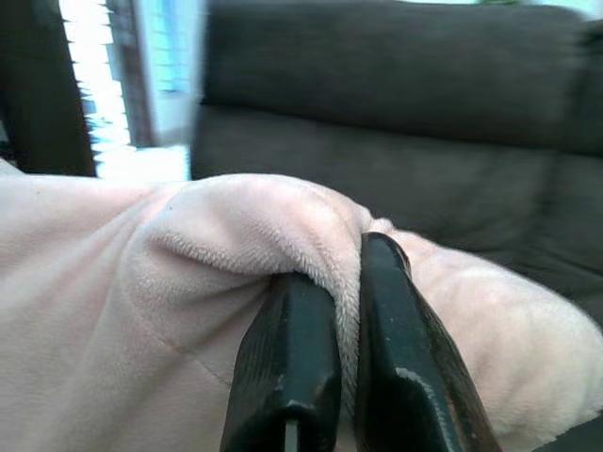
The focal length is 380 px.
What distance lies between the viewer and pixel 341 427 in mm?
66

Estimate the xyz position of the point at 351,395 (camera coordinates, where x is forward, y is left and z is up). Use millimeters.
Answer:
(66, -9, -32)

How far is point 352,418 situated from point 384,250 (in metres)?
0.03

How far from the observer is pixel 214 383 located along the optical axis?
0.08 metres

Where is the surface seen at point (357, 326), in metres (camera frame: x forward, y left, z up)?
(0.066, -0.010, -0.019)

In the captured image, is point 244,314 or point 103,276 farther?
point 103,276

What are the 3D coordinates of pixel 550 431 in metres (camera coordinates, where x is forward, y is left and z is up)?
(0.073, -0.048, -0.042)

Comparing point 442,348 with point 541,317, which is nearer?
point 442,348

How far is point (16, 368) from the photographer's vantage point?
9.8cm

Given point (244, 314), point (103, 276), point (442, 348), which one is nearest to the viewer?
point (442, 348)

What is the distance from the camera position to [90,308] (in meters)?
0.10

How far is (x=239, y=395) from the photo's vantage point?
60 mm

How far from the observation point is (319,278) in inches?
2.72

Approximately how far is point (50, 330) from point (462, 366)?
101 millimetres

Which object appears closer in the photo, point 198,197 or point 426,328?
point 426,328

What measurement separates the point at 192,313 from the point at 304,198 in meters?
0.03

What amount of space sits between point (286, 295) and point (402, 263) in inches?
0.97

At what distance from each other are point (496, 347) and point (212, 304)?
60 millimetres

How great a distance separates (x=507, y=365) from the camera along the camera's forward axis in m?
0.08

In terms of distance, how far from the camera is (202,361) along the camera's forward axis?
0.08 meters

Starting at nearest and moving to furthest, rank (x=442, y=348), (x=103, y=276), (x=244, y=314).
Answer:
(x=442, y=348) < (x=244, y=314) < (x=103, y=276)

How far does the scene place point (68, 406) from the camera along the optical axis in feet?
0.29
